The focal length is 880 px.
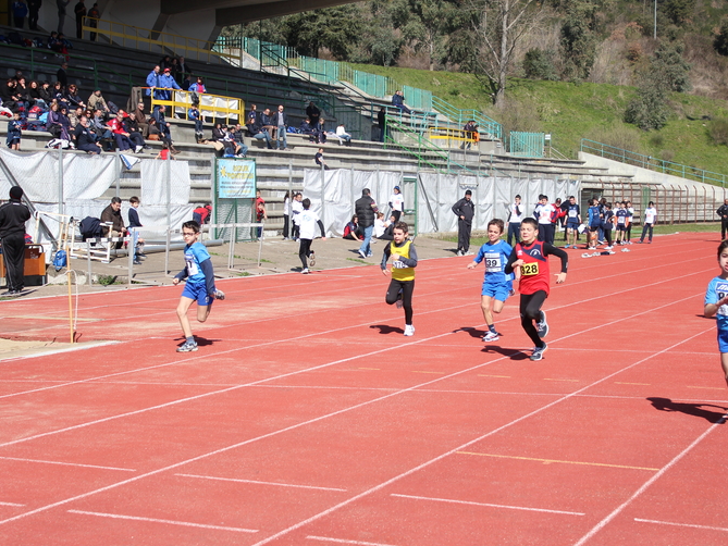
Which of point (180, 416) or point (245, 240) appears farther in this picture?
point (245, 240)

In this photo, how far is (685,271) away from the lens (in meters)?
25.2

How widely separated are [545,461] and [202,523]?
2785 mm

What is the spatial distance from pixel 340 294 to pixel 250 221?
10496 mm

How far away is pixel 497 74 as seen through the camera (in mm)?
72189

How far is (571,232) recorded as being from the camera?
37410mm

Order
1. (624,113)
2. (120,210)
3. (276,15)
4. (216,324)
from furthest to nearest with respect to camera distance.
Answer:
(624,113) > (276,15) > (120,210) > (216,324)

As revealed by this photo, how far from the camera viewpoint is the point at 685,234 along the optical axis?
46170 millimetres

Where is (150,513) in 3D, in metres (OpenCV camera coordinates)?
(-1.43, 1.62, 5.97)

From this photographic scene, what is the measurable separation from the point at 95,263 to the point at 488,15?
61.9 meters

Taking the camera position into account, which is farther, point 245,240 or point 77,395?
point 245,240

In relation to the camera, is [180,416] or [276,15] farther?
[276,15]

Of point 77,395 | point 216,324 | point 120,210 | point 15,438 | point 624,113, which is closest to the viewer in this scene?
point 15,438

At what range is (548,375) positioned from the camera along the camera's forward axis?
10.5m

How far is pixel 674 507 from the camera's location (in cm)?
588

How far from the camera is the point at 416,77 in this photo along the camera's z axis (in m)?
70.1

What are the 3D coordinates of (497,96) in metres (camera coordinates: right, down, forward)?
(10.77, -14.23, 70.75)

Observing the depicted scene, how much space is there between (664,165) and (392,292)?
5701 centimetres

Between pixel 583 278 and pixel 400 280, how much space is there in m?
10.7

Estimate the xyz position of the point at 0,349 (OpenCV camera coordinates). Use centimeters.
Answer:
(-508, 107, 1250)

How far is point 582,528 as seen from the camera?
5.55 meters

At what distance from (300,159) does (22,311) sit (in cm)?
1918

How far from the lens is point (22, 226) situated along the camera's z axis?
18.5 metres
